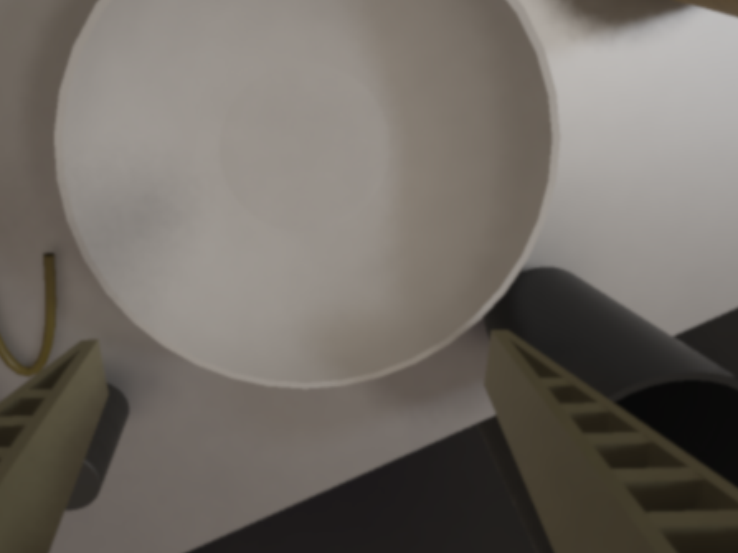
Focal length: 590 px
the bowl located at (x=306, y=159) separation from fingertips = 7 inches
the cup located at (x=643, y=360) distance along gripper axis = 3 inches
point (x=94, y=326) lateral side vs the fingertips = left
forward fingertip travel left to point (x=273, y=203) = 7 inches
